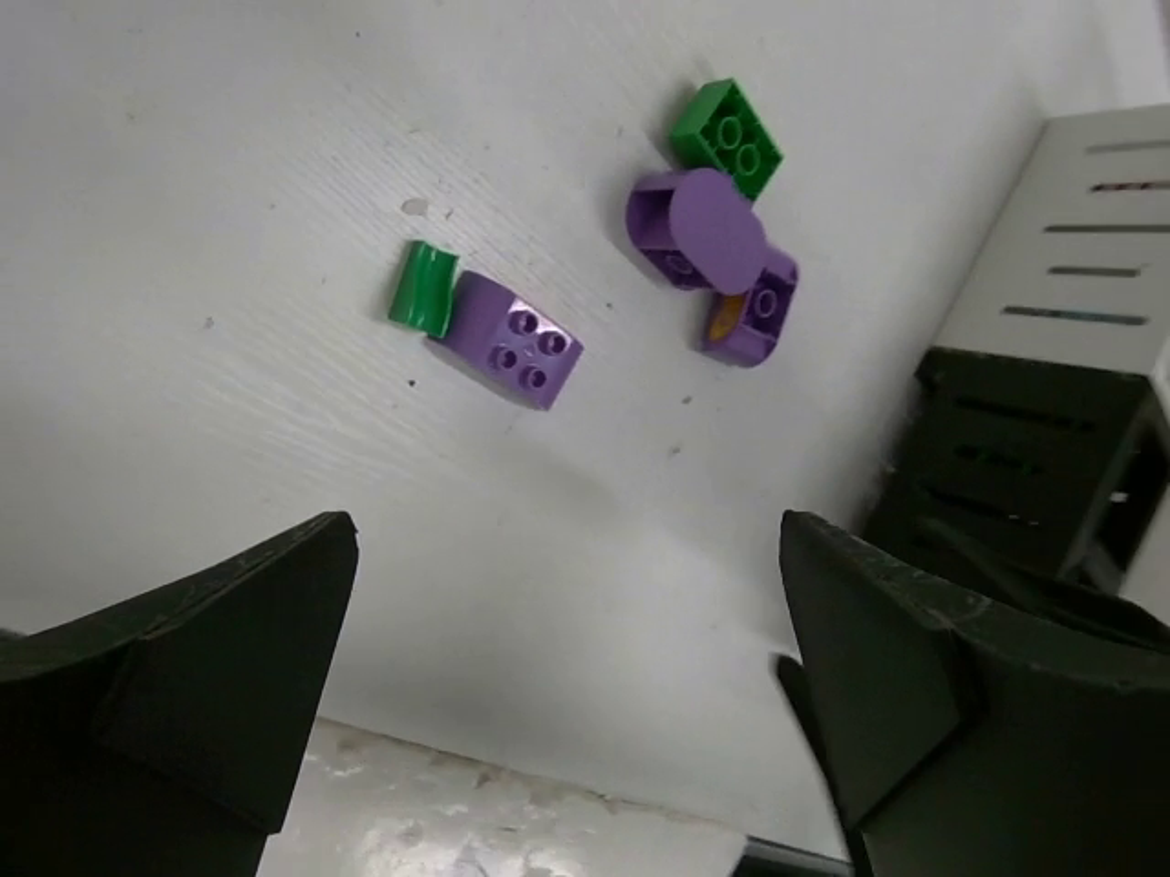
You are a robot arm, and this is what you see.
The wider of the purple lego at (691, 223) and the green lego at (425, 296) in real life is the purple lego.
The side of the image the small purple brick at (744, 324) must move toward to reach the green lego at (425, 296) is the left.
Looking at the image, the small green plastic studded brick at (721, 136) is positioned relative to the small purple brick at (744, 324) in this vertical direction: up.
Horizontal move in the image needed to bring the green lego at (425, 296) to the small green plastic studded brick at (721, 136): right.
